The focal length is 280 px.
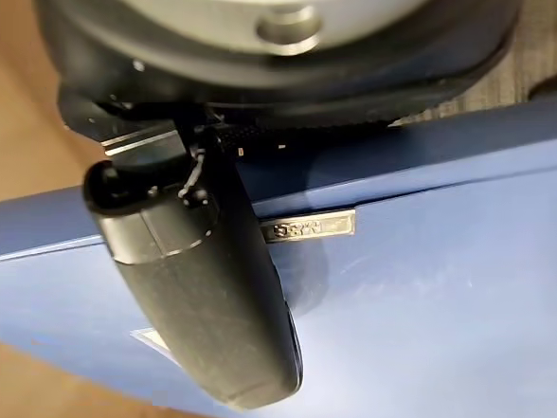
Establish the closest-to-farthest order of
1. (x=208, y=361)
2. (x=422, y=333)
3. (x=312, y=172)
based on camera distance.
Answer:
1. (x=208, y=361)
2. (x=312, y=172)
3. (x=422, y=333)

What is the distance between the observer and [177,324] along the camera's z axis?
6.5 centimetres

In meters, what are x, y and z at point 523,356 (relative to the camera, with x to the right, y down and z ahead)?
(0.133, 0.081, 0.153)

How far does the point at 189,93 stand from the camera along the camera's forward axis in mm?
51

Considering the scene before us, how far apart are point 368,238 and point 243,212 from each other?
0.053 metres

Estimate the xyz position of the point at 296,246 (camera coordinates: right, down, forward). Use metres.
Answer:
(0.007, 0.014, 0.102)

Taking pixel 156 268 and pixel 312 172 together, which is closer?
pixel 156 268

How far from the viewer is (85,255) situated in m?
0.103

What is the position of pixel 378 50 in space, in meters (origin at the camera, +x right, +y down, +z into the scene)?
(0.017, -0.026, 0.049)

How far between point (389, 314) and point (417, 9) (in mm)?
118

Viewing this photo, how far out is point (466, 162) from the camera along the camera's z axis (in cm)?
9.0

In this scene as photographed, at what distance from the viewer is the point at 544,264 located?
0.113 metres

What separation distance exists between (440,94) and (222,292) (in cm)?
6.5

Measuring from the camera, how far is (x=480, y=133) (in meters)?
0.093

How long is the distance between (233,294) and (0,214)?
122 millimetres

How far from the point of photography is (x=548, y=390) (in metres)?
0.189

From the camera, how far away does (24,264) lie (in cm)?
10.6

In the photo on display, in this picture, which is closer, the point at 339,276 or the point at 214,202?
the point at 214,202

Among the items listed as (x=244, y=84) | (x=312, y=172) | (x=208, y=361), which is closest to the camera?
(x=244, y=84)

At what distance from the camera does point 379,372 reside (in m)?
0.162

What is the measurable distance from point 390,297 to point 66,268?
0.434ft

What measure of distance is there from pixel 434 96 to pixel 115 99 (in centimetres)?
6.5
